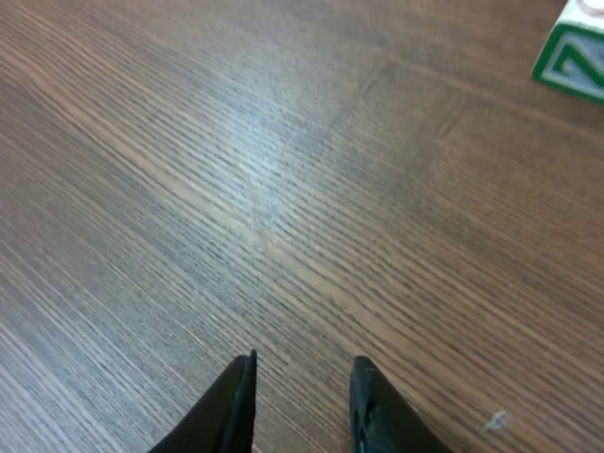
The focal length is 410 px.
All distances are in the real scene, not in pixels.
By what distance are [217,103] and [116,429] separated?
13.8cm

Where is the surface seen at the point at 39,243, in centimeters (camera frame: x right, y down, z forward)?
(-12.0, 0.8, 18.5)

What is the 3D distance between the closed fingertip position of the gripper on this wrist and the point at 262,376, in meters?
0.056

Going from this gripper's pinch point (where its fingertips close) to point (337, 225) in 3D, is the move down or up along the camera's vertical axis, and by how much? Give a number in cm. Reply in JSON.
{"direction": "up", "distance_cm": 3.5}

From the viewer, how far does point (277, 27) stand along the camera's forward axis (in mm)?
185

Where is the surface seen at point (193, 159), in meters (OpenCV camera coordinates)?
(-0.047, -0.029, 0.177)

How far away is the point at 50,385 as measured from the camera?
6.50 inches

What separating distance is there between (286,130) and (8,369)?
15.5 cm

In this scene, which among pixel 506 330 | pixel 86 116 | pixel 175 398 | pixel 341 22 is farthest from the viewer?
pixel 86 116

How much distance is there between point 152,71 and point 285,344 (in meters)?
0.143

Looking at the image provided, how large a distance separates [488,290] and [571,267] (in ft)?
0.088

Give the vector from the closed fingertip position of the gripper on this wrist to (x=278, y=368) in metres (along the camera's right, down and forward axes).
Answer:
(-0.008, 0.016, 0.050)

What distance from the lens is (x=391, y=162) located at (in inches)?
6.09

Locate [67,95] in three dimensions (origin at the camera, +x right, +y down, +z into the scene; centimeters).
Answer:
(-11.9, -6.7, 20.6)

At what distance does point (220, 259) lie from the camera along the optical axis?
0.529 ft

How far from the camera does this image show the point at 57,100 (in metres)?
0.206

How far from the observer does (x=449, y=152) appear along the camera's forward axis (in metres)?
0.150

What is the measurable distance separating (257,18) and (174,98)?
54 mm

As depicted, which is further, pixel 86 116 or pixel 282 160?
pixel 86 116

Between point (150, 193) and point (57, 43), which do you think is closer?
point (150, 193)

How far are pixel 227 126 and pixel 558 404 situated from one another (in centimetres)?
15.7

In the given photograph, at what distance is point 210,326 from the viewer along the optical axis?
155 mm

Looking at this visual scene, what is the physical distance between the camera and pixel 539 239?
0.135m

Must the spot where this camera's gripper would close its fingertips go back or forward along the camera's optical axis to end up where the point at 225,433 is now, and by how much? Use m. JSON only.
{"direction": "back", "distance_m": 0.031}

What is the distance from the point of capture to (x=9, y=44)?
0.746 ft

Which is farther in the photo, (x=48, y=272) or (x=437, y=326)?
(x=48, y=272)

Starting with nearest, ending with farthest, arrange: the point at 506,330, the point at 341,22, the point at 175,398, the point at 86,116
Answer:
the point at 506,330 → the point at 175,398 → the point at 341,22 → the point at 86,116
